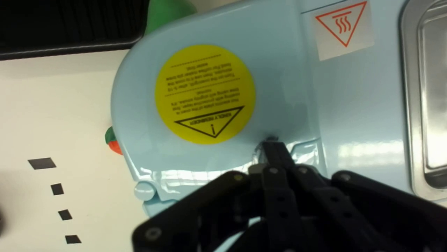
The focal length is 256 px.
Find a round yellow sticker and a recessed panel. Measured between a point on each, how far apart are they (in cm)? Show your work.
Round yellow sticker: pixel (205, 95), depth ~ 16.5 cm
Recessed panel: pixel (308, 151), depth ~ 17.9 cm
Difference in the image plane ~ 8.0 cm
Depth difference = 17.9 - 16.5 = 1.4 cm
Straight-line distance = sqrt(difference in the image plane**2 + depth difference**2) = sqrt(8.0**2 + 1.4**2) = 8.1 cm
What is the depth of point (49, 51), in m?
0.33
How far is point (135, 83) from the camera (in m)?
0.16
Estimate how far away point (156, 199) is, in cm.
19.0
